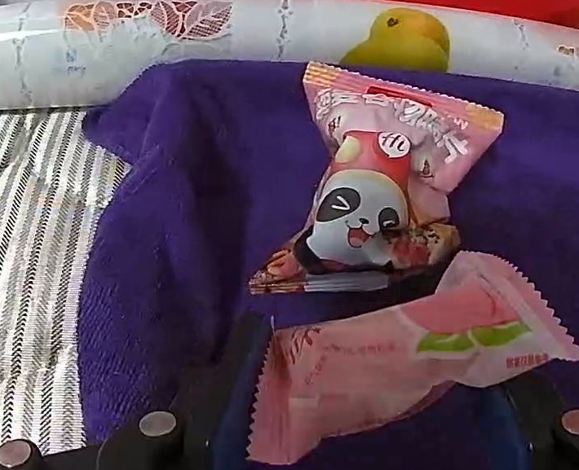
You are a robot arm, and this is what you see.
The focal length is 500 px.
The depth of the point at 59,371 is 16.4 cm.
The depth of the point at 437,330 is 9.1 cm.
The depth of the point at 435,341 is 9.0 cm.
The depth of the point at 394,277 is 17.6 cm.
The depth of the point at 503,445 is 7.7 cm.
